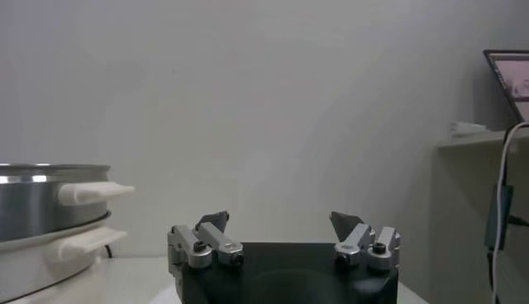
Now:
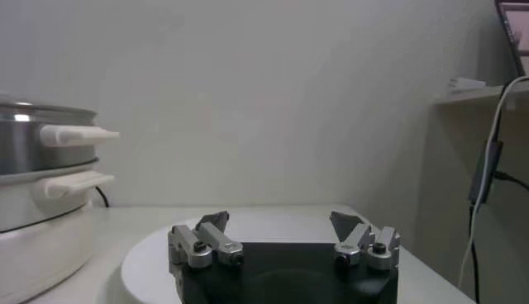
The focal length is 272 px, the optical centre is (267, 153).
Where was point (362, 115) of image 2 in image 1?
[367, 159]
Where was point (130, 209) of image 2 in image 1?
[134, 260]
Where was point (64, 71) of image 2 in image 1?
[78, 122]
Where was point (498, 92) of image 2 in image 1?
[501, 137]
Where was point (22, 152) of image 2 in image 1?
[40, 213]
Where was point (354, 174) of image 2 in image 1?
[363, 219]
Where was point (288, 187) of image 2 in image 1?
[296, 234]
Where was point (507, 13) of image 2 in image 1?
[497, 63]
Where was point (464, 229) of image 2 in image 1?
[481, 275]
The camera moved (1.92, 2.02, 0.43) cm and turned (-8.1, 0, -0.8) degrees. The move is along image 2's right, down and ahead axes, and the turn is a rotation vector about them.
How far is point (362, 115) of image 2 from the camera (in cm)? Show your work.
Match in image 1: (367, 159)
Lens distortion: small
Corrected for the turn = (367, 159) rotated by (8.1, 0, 0.8) degrees = (368, 122)
Disparity in y = 122 - 115 = 7 px, too small to triangulate
Estimated depth ≈ 73.0 cm
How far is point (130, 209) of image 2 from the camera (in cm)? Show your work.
Match in image 1: (134, 260)
Lens distortion: small
Corrected for the turn = (134, 260) rotated by (8.1, 0, 0.8) degrees = (139, 216)
Disparity in x = 139 - 130 = 9 px, too small to triangulate
Estimated depth ≈ 66.5 cm
